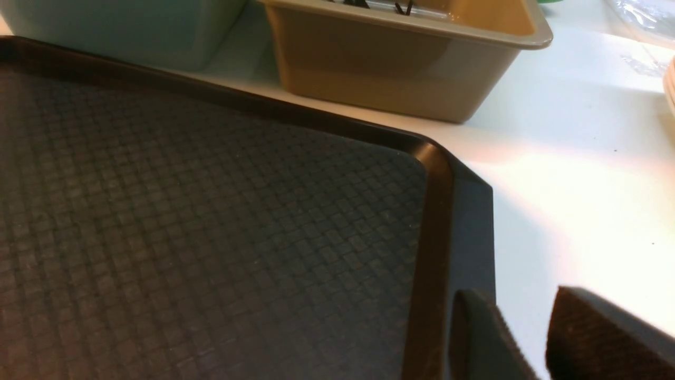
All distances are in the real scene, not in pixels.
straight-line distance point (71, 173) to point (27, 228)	0.05 m
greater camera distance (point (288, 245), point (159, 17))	point (159, 17)
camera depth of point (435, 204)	0.32 m
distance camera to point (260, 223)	0.28 m
